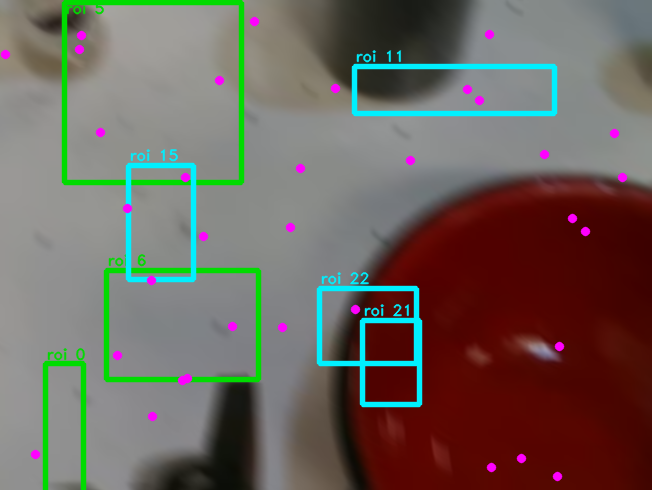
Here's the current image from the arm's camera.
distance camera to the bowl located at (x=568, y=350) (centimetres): 35.7
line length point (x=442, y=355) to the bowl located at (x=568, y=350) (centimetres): 4.8
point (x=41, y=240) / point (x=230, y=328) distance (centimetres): 8.7
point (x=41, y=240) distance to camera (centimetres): 38.0
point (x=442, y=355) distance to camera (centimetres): 34.9
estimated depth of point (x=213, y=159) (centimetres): 40.0
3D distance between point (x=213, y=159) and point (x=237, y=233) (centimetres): 3.7
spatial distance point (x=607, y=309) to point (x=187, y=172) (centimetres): 17.4
